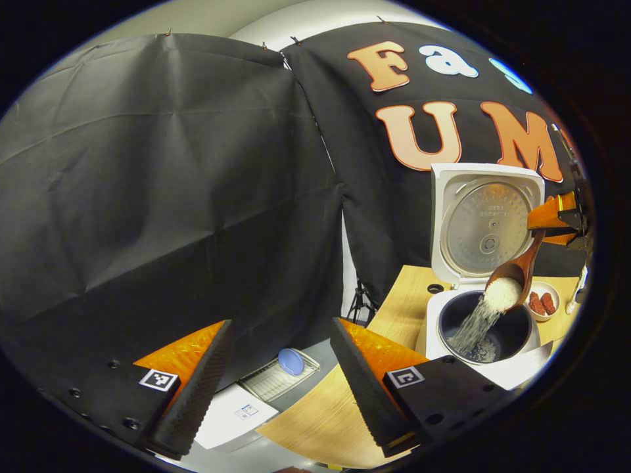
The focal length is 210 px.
**Calculate the distance from the white rice cooker near 436,314 to the blue lid near 290,361. Round it.**
approx. 102 cm

**Less than 100 cm between the lens and the spot at 241,257? Return a boolean.**
true

**How far is the spot at 311,187 located from the spot at 170,286? Round it.**
approx. 67 cm

**Can you tell if the white rice cooker near 436,314 is closer to the camera than the blue lid near 290,361? Return a boolean.**
true

**what is distance of the spot at 311,187 to the camera
Round it.**
approx. 86 cm

**How far off is the spot at 95,222 from the spot at 241,257? Round it.**
approx. 42 cm

**At what distance from the camera does the spot at 170,286 appear? Round it.**
approx. 41 cm

